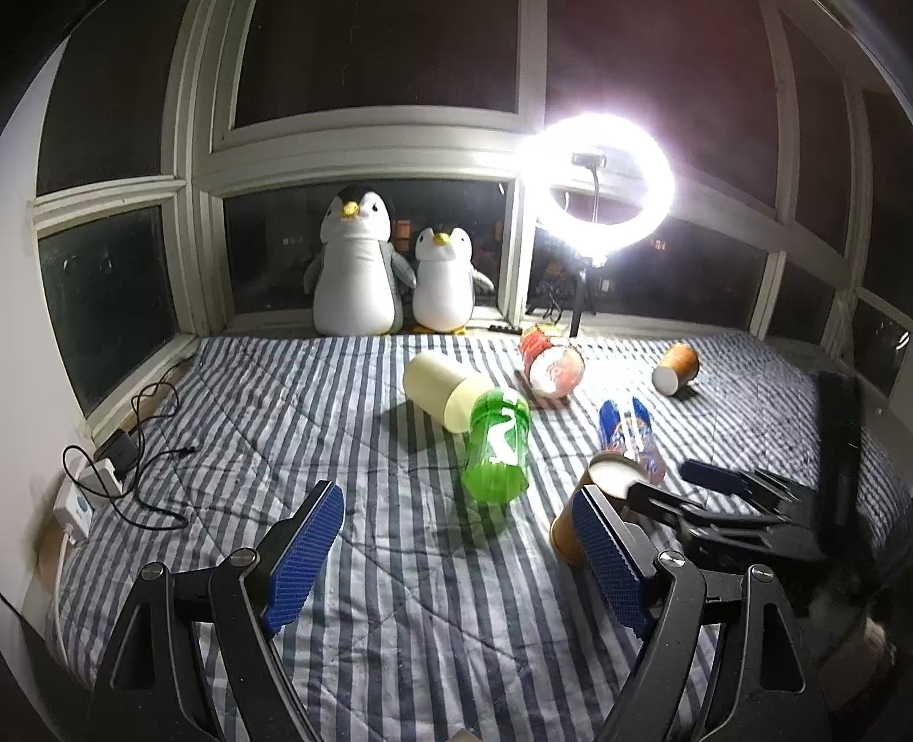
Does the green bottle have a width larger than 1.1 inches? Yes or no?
Yes.
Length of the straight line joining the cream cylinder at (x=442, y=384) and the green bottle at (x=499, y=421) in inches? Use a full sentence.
The cream cylinder at (x=442, y=384) and the green bottle at (x=499, y=421) are 3.4 inches apart.
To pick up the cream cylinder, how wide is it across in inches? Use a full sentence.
The real width of the cream cylinder is roughly 2.7 inches.
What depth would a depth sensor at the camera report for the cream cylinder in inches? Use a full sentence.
The z-distance from the camera to the cream cylinder is 15.8 inches.
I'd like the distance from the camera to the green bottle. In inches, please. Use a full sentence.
Along the camera's viewing axis, the green bottle is 13.9 inches out.
